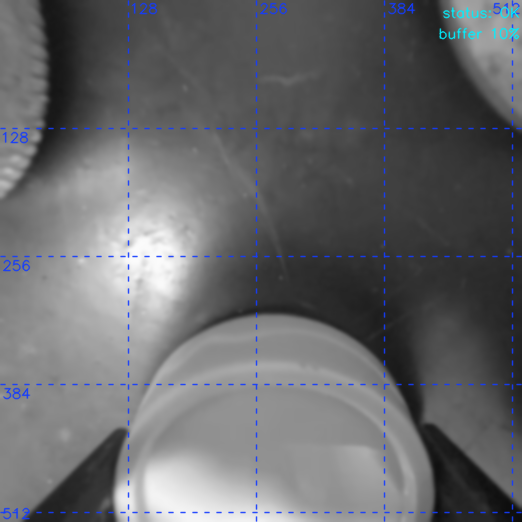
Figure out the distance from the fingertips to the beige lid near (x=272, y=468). Around 2.0 cm
